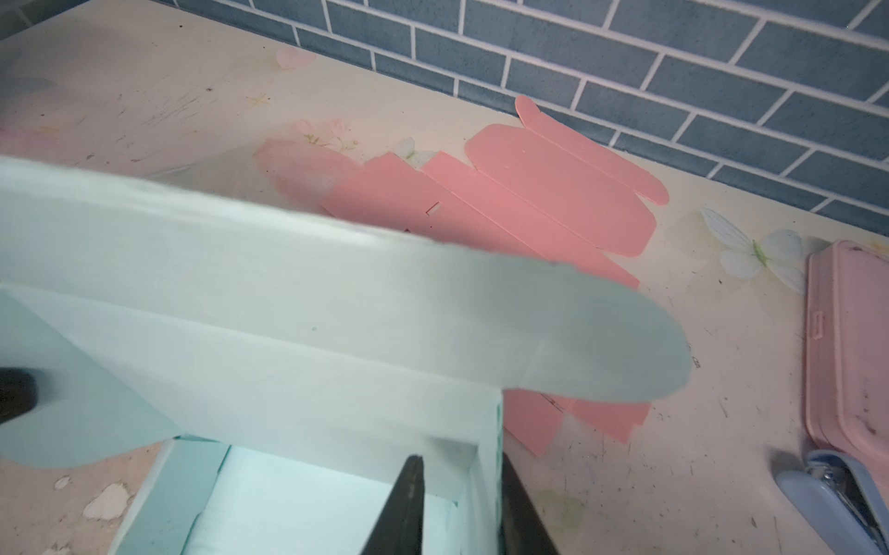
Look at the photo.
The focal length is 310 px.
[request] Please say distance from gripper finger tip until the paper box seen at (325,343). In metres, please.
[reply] 0.052 m
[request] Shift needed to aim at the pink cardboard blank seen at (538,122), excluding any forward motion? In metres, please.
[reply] 0.112 m to the right, then 0.087 m up
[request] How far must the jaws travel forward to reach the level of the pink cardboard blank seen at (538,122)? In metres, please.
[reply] 0.371 m
